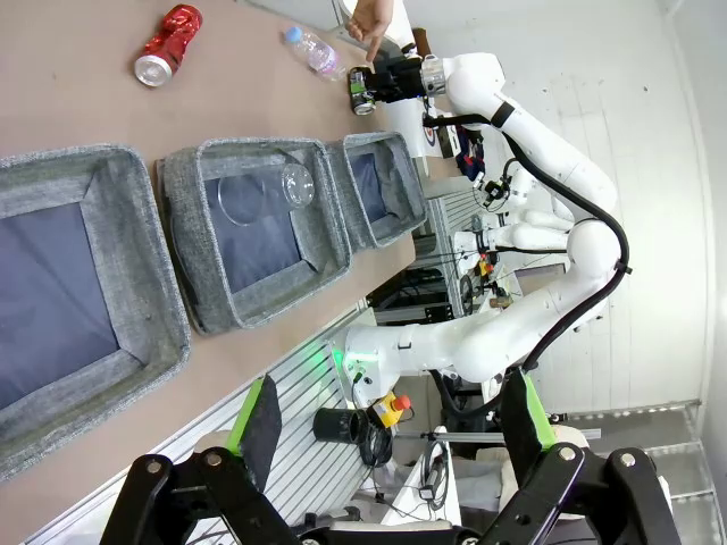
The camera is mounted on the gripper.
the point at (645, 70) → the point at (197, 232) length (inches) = 140
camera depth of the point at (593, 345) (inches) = 130
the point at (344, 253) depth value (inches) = 27
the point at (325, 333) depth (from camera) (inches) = 38
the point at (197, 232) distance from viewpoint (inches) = 16
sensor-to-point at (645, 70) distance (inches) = 97
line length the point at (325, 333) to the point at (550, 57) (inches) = 123
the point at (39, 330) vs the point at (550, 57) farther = point at (550, 57)
